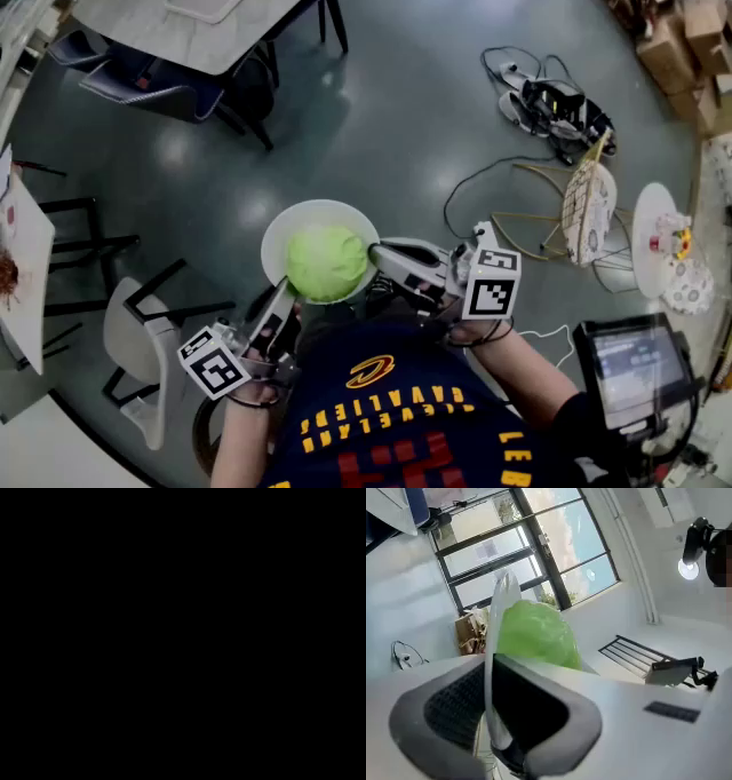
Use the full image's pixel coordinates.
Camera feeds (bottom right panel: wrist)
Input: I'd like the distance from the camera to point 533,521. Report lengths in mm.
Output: 3747 mm
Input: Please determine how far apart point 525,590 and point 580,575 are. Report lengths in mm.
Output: 1580 mm
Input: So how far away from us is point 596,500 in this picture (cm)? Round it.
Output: 394 cm
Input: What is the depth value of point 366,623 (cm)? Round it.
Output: 95 cm
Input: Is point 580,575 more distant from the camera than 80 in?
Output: yes
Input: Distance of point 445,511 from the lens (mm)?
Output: 2625 mm
